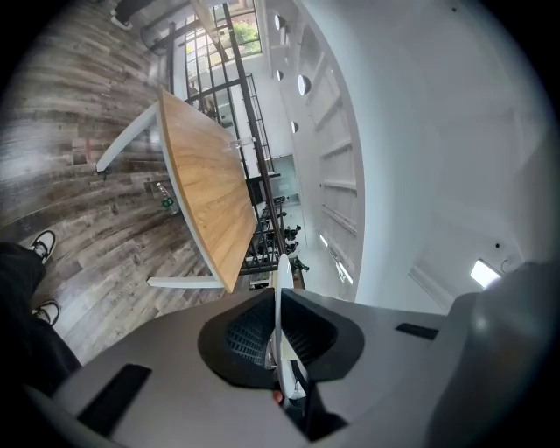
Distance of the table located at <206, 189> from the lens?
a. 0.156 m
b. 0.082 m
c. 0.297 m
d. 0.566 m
d
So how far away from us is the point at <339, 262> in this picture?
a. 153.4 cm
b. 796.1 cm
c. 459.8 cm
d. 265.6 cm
c
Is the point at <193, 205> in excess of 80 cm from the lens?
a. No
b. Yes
a
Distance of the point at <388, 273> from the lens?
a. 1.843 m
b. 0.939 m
a
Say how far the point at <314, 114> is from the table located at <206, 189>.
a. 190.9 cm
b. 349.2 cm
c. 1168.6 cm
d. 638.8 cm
d
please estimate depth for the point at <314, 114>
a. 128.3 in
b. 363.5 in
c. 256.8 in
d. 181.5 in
d
